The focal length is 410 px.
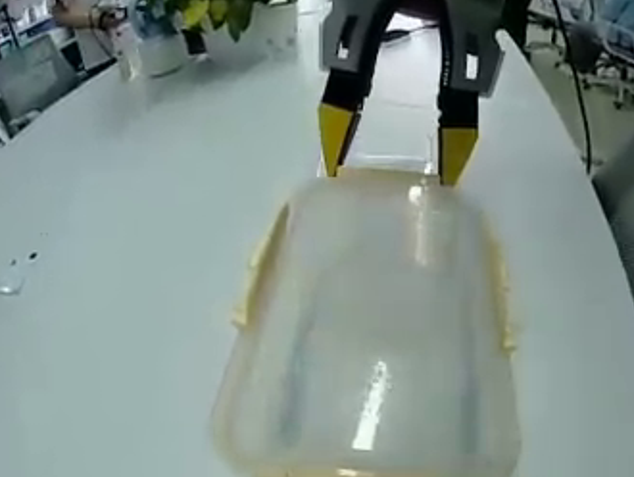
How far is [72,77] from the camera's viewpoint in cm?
188.9

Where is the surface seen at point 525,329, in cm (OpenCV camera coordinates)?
(13.9, 5.7, 24.2)

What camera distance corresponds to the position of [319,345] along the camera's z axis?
16.7cm

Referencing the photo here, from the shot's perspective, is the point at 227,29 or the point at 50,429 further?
the point at 227,29

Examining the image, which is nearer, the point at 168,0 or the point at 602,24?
the point at 168,0

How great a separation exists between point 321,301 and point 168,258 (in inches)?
8.43

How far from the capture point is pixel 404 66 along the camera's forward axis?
2.165 feet

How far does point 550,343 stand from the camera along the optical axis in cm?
23.1

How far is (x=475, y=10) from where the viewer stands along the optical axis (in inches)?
7.35

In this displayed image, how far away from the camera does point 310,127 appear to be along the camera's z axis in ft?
1.626

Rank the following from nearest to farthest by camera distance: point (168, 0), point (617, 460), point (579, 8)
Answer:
point (617, 460) < point (168, 0) < point (579, 8)

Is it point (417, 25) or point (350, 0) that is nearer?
point (350, 0)

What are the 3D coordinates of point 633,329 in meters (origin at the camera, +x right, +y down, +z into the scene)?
(0.229, 0.056, 0.225)

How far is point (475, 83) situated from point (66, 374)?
0.346 metres

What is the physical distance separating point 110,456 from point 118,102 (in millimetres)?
769

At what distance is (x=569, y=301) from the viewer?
254mm

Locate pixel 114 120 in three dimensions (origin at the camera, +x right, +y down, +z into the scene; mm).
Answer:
(-383, -237, 684)

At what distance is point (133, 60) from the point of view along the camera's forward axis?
84.4cm

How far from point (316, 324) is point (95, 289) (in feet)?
0.849

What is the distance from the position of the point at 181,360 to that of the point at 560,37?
467.6 centimetres

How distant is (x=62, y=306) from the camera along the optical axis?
12.73 inches

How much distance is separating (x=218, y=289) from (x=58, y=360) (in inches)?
6.00

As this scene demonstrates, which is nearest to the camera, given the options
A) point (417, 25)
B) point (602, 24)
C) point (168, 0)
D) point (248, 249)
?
point (248, 249)
